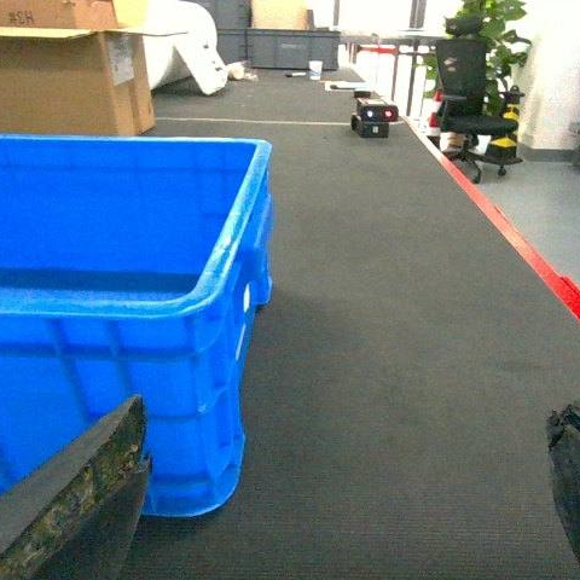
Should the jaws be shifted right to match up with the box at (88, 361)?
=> No.
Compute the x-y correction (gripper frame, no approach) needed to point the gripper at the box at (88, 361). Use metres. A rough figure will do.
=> Left: 0.12 m; down: 0.08 m.
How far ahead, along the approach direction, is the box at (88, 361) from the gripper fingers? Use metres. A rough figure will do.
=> 0.12 m.
